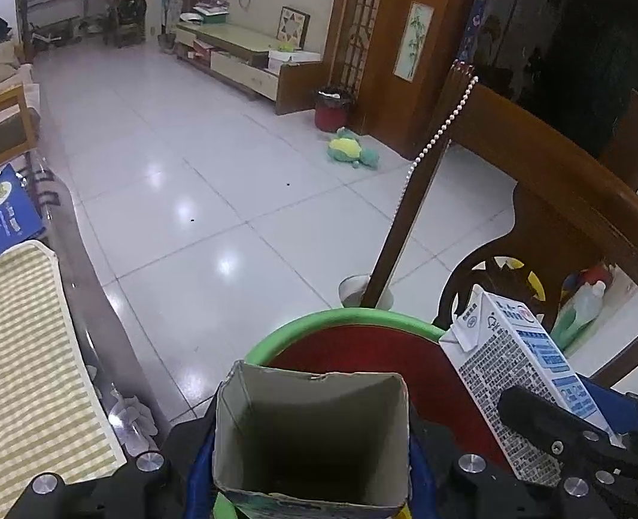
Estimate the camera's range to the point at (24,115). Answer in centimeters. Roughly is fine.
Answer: 127 cm
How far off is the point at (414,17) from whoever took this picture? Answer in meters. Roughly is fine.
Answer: 1.67 m
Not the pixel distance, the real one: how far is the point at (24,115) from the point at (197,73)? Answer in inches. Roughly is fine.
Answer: 72 in
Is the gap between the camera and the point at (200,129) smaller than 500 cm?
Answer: yes
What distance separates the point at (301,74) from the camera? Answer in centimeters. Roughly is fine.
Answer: 219 cm
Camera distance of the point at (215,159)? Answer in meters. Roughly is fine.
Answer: 1.83 m
